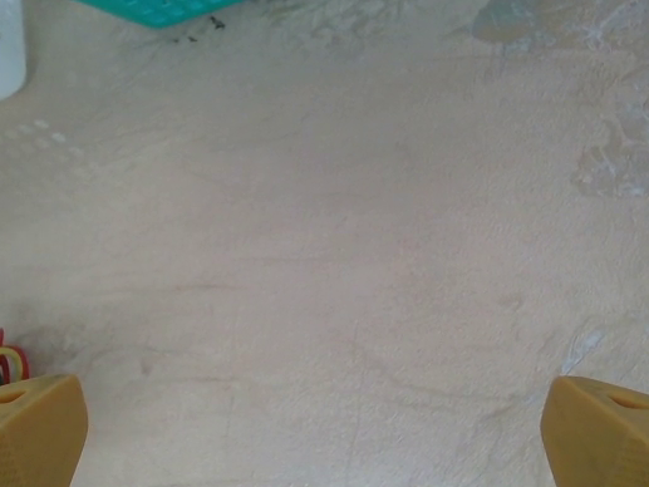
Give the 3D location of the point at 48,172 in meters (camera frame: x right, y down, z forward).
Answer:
(-0.156, -0.040, 0.272)

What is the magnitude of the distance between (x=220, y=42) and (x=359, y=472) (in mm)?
222

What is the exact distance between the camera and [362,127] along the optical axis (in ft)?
0.771

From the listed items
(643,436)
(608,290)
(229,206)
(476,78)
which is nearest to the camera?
(643,436)

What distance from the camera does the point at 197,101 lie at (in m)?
0.256

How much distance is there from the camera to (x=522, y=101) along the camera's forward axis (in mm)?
220

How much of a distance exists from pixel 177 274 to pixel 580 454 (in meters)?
0.201

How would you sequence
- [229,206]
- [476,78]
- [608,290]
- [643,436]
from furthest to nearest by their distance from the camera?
[229,206], [476,78], [608,290], [643,436]

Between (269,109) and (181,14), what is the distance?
0.223 ft

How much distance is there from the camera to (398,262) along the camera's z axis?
225mm

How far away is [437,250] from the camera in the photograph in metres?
0.222

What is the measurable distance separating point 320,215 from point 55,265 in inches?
5.89

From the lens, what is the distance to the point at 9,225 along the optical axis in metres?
0.274

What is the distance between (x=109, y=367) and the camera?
0.251m

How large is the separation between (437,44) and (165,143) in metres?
0.147

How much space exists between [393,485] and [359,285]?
0.086 meters

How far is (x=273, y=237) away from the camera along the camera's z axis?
0.239 m

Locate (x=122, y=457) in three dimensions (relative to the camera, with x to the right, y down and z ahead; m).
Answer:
(-0.100, 0.105, 0.245)

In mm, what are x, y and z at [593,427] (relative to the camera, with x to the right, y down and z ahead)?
(43, 29, 82)

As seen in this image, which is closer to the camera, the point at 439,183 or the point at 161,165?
the point at 439,183

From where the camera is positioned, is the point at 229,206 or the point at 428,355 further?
the point at 229,206

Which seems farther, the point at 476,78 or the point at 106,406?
the point at 106,406

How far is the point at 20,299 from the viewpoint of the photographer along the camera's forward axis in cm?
26.7
